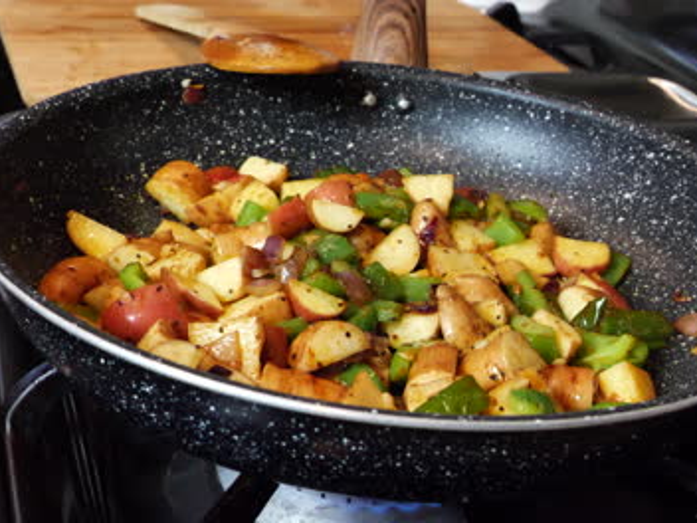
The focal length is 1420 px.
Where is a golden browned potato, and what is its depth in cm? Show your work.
Location: (499, 357)
Edge pixels: (462, 371), (531, 347)
Span in the image = sqrt((531 - 462)**2 + (371 - 347)**2) = 73 px
Actual span ~ 2.7 cm
Distance from the camera = focal length * actual span / span in the image = 1420 * 2.7 / 73 = 52.5 cm
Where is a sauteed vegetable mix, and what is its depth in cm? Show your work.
Location: (367, 294)
Edge pixels: (58, 264), (670, 335)
Span in the image = sqrt((670 - 58)**2 + (335 - 264)**2) = 616 px
Actual span ~ 24.3 cm
Distance from the camera = focal length * actual span / span in the image = 1420 * 24.3 / 616 = 56.0 cm
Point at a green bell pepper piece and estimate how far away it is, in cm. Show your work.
Location: (638, 325)
Edge pixels: (600, 319), (674, 331)
Span in the image = sqrt((674 - 600)**2 + (331 - 319)**2) = 75 px
Actual span ~ 2.9 cm
Distance from the camera = focal length * actual span / span in the image = 1420 * 2.9 / 75 = 54.9 cm
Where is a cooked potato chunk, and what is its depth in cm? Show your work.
Location: (327, 345)
Edge pixels: (290, 355), (365, 333)
Span in the image = sqrt((365 - 290)**2 + (355 - 333)**2) = 78 px
Actual span ~ 2.8 cm
Distance from the camera = focal length * actual span / span in the image = 1420 * 2.8 / 78 = 51.0 cm
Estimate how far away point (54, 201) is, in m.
0.580
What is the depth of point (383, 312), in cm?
55.5
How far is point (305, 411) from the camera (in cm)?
41.1
